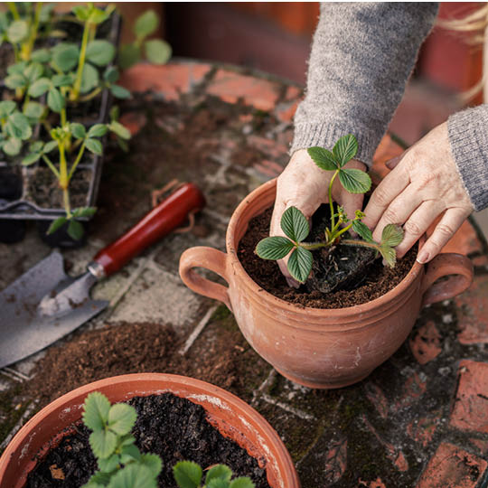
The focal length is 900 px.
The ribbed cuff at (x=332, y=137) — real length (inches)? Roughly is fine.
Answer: 3 in.
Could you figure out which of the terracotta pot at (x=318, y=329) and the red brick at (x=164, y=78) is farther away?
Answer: The red brick.
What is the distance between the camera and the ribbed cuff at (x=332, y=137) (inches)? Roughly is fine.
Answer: 38 in.
